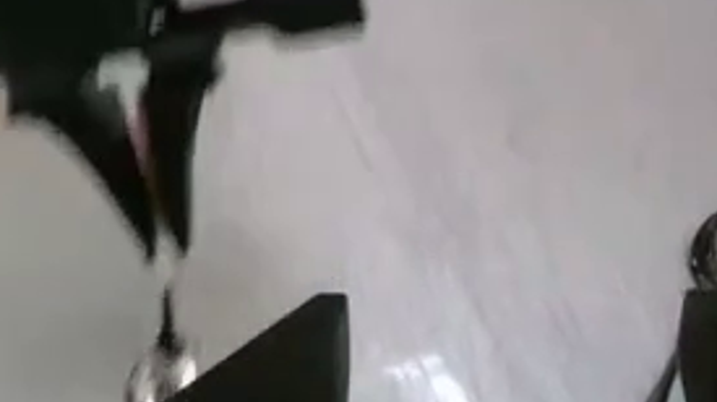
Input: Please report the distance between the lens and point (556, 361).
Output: 44.5 cm.
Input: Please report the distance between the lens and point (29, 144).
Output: 50.4 cm.
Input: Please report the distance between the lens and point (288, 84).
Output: 52.9 cm.
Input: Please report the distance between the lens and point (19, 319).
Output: 45.2 cm.
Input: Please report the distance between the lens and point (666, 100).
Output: 53.1 cm.
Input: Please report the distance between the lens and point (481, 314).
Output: 45.8 cm.
